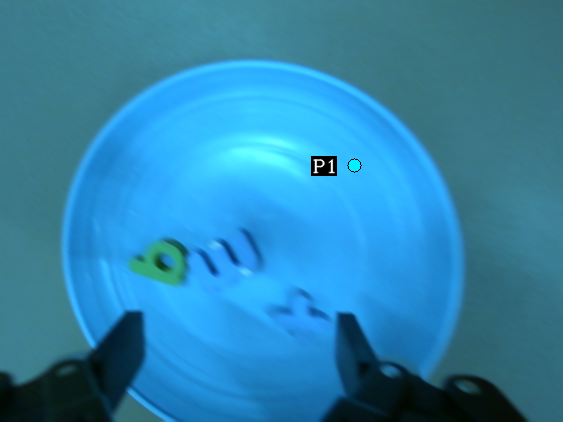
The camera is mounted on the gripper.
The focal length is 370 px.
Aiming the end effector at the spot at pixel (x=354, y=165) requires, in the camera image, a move up.
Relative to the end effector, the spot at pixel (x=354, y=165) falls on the right.
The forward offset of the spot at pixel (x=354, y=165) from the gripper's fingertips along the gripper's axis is 0.030 metres.
